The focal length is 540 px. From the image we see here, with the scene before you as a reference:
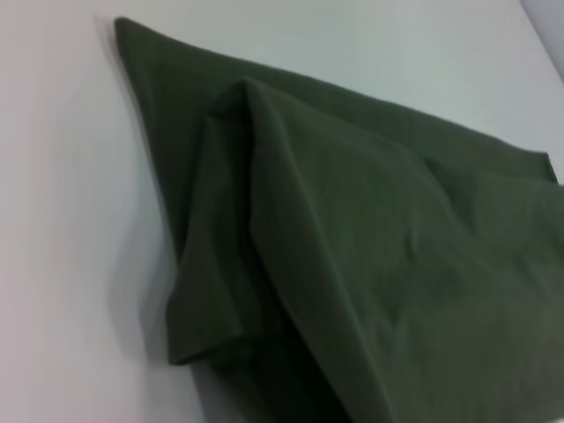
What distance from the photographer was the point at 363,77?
422 mm

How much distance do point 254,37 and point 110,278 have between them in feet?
0.669

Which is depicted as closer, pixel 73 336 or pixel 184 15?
pixel 73 336

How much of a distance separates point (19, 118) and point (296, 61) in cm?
20.4

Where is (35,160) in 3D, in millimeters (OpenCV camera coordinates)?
(-94, -21, 212)

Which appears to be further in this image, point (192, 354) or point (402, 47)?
point (402, 47)

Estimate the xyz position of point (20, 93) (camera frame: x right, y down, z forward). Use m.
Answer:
(-0.104, -0.049, 0.222)

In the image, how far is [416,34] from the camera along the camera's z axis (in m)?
0.541

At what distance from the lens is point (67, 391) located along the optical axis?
18.0cm

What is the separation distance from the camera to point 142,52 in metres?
0.272

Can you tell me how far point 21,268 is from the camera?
18.9cm

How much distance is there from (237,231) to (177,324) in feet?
0.181

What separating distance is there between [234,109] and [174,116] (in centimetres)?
3.7

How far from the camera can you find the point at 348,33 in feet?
1.452

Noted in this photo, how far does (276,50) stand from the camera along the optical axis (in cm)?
35.9

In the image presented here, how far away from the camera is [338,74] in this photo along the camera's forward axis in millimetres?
399

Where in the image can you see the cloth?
(353, 247)

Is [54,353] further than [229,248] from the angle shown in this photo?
No
